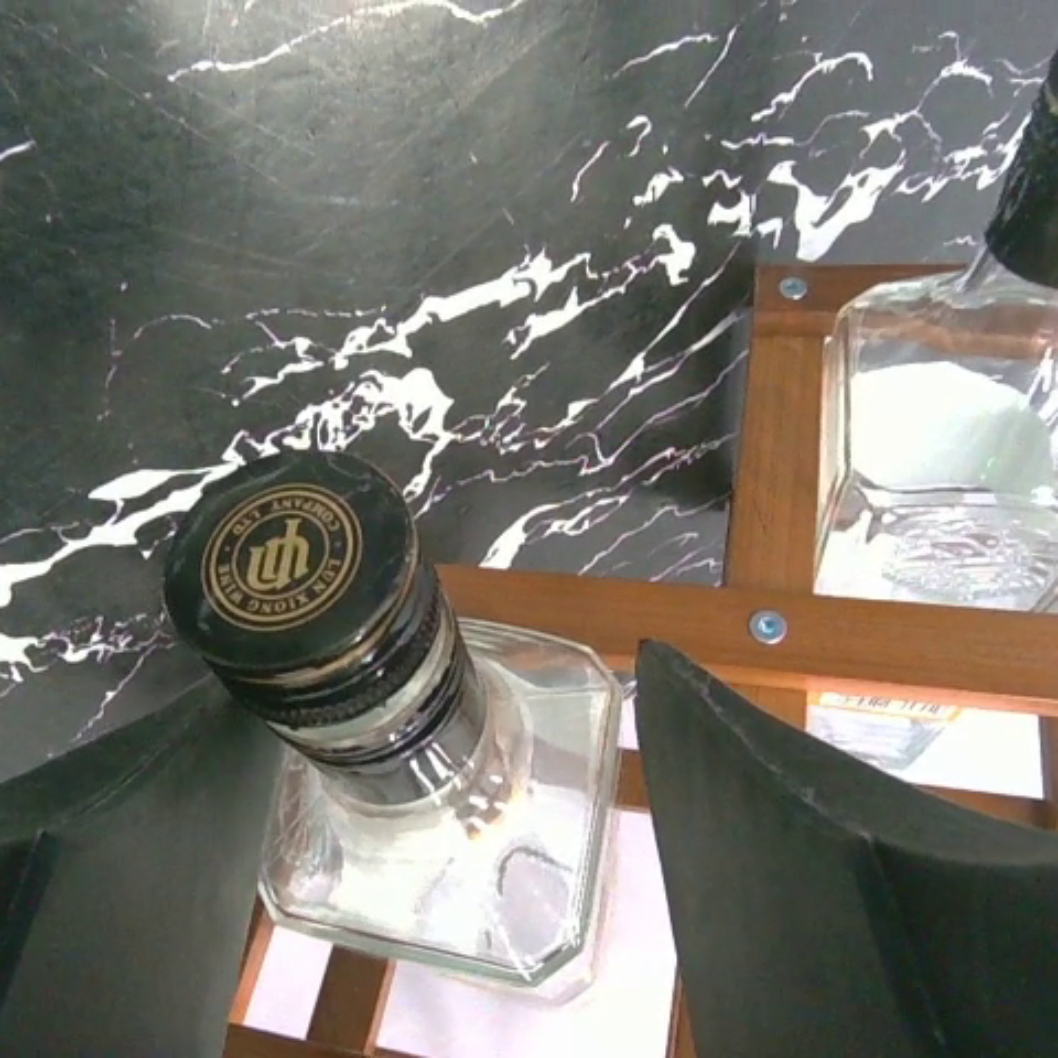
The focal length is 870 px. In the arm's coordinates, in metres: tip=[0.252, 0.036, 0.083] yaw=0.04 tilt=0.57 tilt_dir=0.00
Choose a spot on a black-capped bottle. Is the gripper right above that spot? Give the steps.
Black-capped bottle: pixel (446, 787)
Spot straight below the gripper: (285, 414)
Gap right in the picture ≈ -0.014 m (as if seen from straight overhead; perspective puts the point's pixel right of the landing spot)
Gap up in the picture ≈ -0.003 m
Picture right, in the arm's axes = (cos(yaw), sin(yaw)) = (cos(0.04), sin(0.04)) = (0.999, 0.040)
Picture up, in the arm's axes = (-sin(yaw), cos(yaw)) = (-0.040, 0.999)
Move = gap right × picture right + gap up × picture up = -0.014 × (0.999, 0.040) + (-0.003) × (-0.040, 0.999) = (-0.014, -0.004) m
New position = tip + move = (0.252, 0.036) + (-0.014, -0.004) = (0.238, 0.032) m
Length of the move = √((-0.014)² + (-0.004)²) = 0.015 m
Lined up (within 0.02 m)? 0.015 < 0.02, so yes
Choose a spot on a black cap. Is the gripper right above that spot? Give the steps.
Black cap: pixel (298, 585)
Spot straight below the gripper: (285, 414)
Gap right in the picture ≈ -0.027 m
Gap up in the picture ≈ 0.053 m (as if seen from straight overhead; perspective puts the point's pixel below the landing spot)
Picture right, in the arm's axes = (cos(yaw), sin(yaw)) = (cos(0.04), sin(0.04)) = (0.999, 0.040)
Picture up, in the arm's axes = (-sin(yaw), cos(yaw)) = (-0.040, 0.999)
Move = gap right × picture right + gap up × picture up = -0.027 × (0.999, 0.040) + 0.053 × (-0.040, 0.999) = (-0.029, 0.052) m
New position = tip + move = (0.252, 0.036) + (-0.029, 0.052) = (0.223, 0.088) m
Length of the move = √((-0.029)² + 0.052²) = 0.060 m
Lined up (within 0.02 m)? 0.060 ≥ 0.02, so no
